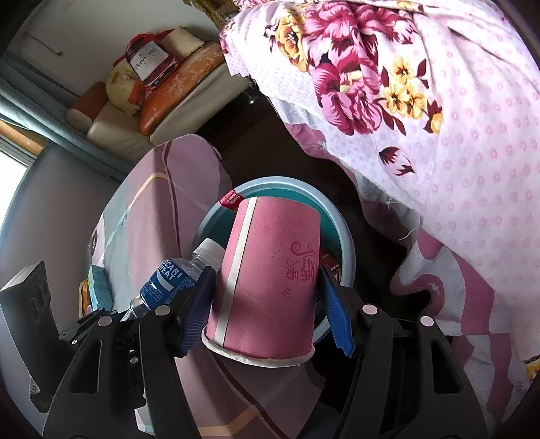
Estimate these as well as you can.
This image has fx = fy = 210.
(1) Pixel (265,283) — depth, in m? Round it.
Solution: around 0.09m
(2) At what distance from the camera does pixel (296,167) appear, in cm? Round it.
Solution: around 86cm
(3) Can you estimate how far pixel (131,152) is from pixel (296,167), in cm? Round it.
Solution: around 91cm
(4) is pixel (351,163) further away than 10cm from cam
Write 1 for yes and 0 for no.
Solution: 1
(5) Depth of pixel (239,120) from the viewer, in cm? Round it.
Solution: around 116cm
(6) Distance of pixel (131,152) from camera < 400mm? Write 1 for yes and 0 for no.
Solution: 0
